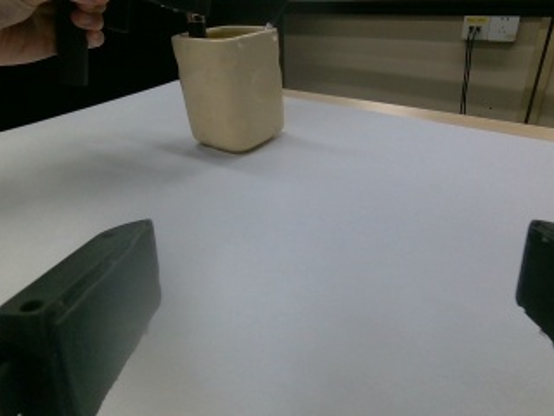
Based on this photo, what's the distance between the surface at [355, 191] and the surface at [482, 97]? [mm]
about 1297 mm
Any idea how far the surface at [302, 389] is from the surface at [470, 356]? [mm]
about 79 mm
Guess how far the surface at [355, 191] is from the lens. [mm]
about 302 mm
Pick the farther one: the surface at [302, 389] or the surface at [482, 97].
the surface at [482, 97]
